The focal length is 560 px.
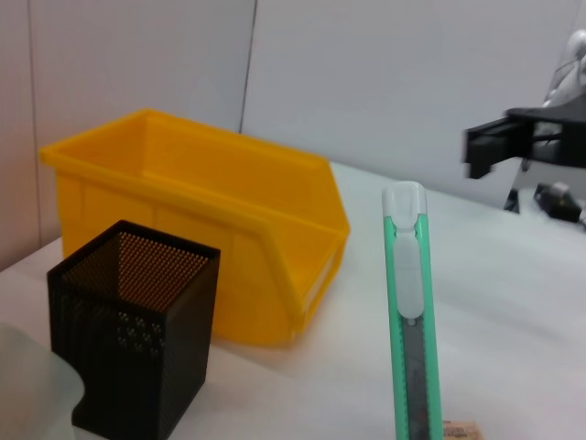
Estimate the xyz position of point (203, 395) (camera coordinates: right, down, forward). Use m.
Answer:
(-0.057, 0.120, 0.388)

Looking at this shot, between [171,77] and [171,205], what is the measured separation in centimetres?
29.8

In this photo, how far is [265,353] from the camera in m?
0.43

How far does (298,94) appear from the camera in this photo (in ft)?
2.66

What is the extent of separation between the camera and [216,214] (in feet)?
1.24

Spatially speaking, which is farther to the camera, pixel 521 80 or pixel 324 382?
pixel 521 80

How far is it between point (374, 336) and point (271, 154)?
0.18 meters

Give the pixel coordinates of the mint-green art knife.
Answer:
[407,322]

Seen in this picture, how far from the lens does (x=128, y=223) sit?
1.177ft

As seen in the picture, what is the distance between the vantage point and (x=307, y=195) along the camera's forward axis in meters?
0.49

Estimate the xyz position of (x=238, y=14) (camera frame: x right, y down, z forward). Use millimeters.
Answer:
(-64, -275, 743)

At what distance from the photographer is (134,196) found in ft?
1.31

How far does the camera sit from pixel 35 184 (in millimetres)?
492

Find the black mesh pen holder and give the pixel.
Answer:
(133,340)

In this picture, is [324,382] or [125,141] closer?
[324,382]

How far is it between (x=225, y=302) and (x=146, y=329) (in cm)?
12.4

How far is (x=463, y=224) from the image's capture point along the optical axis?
2.294ft

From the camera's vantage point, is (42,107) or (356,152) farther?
(356,152)

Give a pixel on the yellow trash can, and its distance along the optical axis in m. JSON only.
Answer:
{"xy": [202, 228], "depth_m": 0.391}

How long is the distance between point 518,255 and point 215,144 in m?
0.38
